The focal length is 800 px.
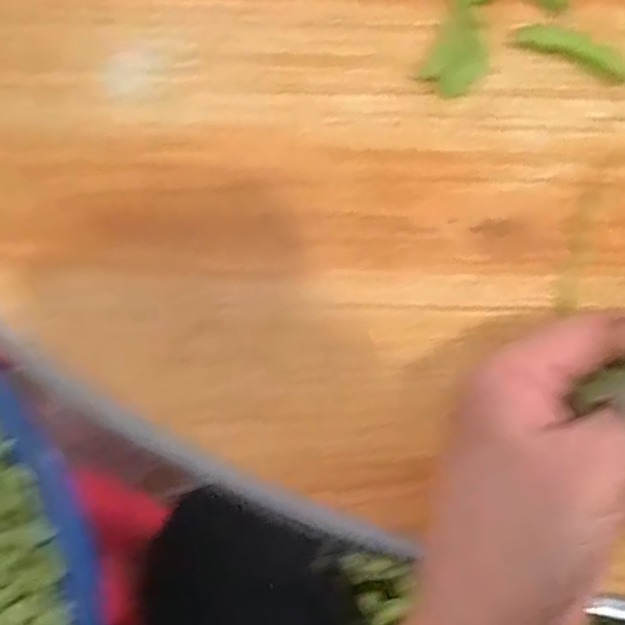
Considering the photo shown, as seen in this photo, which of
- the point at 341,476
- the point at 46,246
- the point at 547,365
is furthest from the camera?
the point at 46,246

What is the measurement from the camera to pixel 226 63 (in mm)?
387

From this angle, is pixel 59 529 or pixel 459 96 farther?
pixel 59 529

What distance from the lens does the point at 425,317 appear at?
0.323 meters

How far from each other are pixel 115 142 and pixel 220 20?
0.287 ft

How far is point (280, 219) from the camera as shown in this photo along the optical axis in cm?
33.9

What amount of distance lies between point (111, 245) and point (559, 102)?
8.19 inches

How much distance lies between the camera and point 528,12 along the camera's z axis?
1.272 ft

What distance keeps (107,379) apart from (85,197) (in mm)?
85

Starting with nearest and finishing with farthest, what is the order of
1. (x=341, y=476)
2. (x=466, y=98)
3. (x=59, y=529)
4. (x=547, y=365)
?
(x=547, y=365)
(x=341, y=476)
(x=466, y=98)
(x=59, y=529)

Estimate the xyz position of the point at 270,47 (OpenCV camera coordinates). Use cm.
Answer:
(-1.9, -12.6, 39.2)

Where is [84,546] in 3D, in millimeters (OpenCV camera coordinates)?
(-117, 121, 416)

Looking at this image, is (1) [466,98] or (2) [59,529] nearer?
(1) [466,98]

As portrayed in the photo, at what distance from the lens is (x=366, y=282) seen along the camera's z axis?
32.9 centimetres

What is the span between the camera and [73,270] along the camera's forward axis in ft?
1.051

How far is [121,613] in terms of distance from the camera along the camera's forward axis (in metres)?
0.534

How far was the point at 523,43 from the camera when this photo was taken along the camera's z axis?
38.1cm

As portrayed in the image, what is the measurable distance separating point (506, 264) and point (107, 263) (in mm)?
162

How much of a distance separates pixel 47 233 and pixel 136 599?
311 mm

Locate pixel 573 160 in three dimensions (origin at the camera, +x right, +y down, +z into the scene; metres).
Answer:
(0.114, -0.067, 0.349)

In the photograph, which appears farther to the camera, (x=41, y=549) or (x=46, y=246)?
(x=41, y=549)

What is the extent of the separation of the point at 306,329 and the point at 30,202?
0.126 m

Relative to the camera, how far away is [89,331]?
309 millimetres
